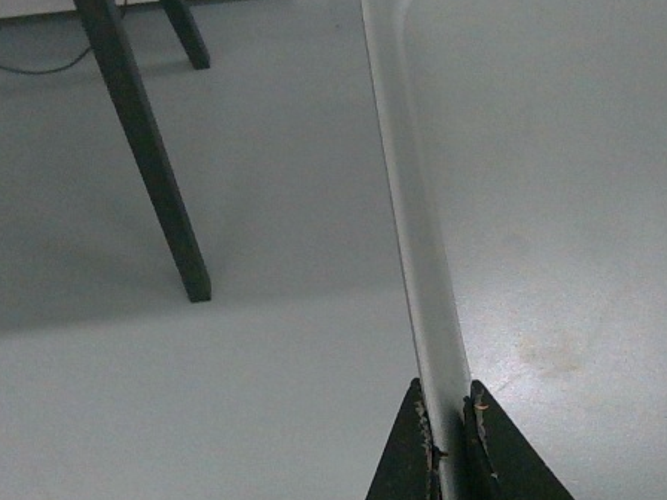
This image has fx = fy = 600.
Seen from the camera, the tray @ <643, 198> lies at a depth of 12 cm.
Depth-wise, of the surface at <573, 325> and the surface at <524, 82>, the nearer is the surface at <573, 325>.
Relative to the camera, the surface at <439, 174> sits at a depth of 12 cm.
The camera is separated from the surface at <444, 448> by 9 cm.
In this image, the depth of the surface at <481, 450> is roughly 8 cm.
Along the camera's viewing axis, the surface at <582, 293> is 11 cm out.
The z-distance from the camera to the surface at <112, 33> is 74 cm.
